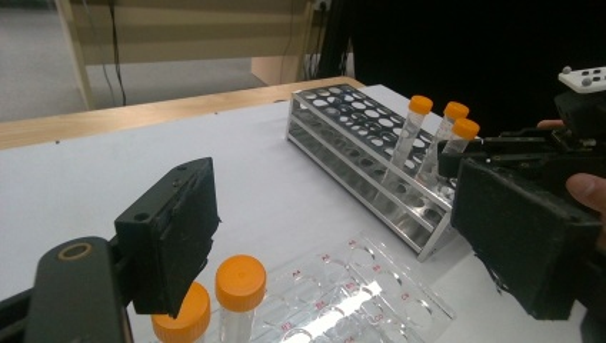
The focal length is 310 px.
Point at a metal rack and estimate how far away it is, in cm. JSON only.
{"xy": [343, 127], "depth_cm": 35.2}
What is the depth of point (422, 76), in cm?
127.8
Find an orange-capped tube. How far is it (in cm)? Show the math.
Pixel: (240, 279)
Edge pixels: (217, 298), (262, 298)
Apparent size = 262 - 217 = 45 px
Actual size ≈ 1.8 cm
Distance = focal length × actual size / apparent size = 310 × 1.8 / 45 = 12.4 cm
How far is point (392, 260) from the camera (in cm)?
21.1
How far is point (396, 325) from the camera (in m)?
0.177
